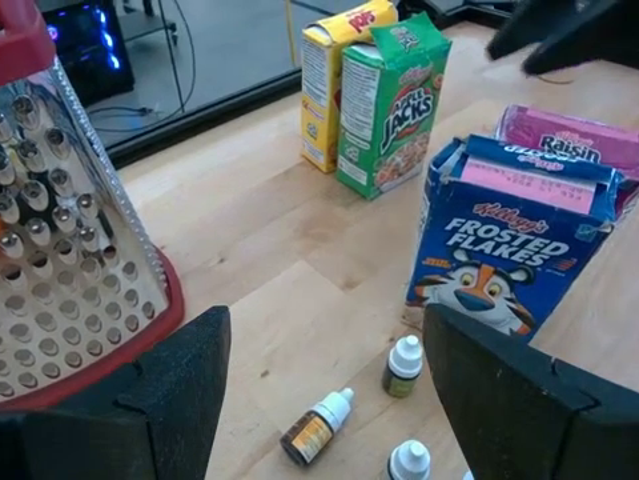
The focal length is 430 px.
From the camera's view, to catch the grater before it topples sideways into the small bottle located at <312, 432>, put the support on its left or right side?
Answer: right
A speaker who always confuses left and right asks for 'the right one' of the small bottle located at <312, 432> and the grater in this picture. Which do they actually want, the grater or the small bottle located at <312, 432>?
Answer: the grater
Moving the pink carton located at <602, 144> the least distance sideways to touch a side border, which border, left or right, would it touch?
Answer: right
